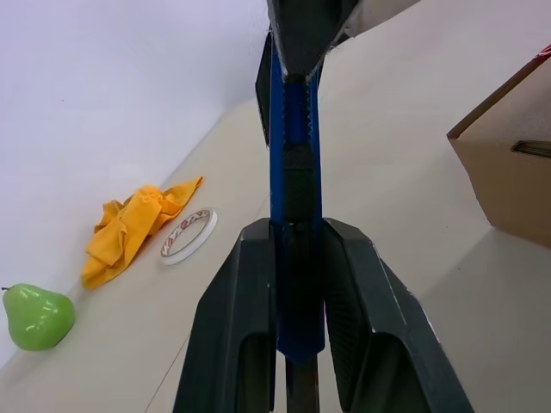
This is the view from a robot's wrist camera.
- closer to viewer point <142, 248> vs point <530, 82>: Point <530, 82>.
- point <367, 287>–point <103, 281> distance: 55.1cm.
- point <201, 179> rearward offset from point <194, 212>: 10.4cm.
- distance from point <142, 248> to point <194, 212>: 11.4cm.
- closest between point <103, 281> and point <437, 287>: Point <437, 287>.
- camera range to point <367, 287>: 6.3cm.
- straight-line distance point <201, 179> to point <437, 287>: 49.0cm.
